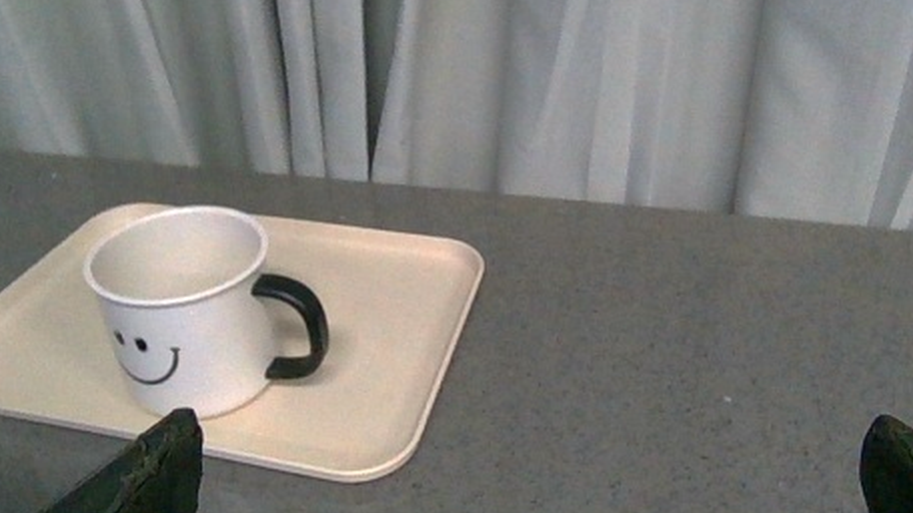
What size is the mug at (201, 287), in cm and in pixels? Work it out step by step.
Actual size ≈ 12.1 cm
Endpoints: (170, 209), (247, 402)
Size in pixels = √((247 - 170)² + (402 - 209)²) = 208 px
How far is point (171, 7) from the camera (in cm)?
66.5
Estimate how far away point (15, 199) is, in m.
0.681
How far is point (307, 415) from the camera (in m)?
0.447
